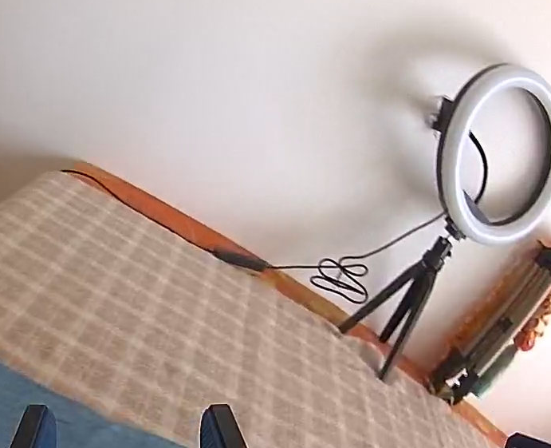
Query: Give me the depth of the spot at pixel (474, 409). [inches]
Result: 32.9 in.
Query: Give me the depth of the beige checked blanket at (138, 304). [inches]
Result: 17.7 in.
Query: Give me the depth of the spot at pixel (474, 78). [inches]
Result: 22.9 in.
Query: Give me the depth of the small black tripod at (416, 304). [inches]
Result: 25.7 in.
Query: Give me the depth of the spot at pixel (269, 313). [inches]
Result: 23.4 in.
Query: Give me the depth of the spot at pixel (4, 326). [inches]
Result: 12.6 in.
